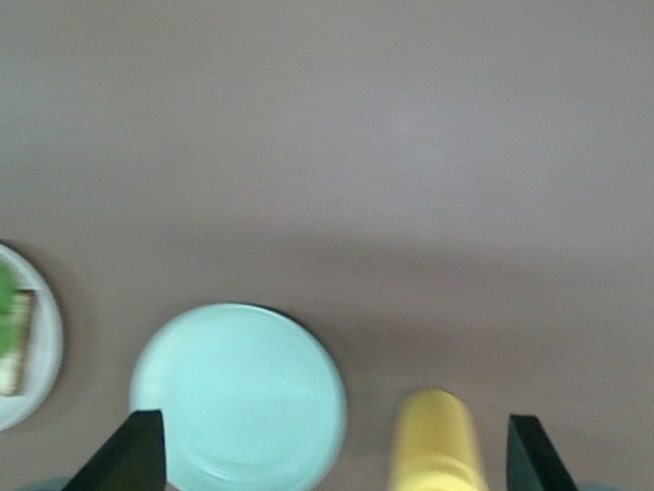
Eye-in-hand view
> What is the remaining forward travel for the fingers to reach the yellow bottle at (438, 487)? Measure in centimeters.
21.2 centimeters
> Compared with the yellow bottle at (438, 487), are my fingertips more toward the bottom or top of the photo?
Top
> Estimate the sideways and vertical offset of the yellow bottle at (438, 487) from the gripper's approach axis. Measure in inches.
Right by 2.1 inches; down by 5.8 inches
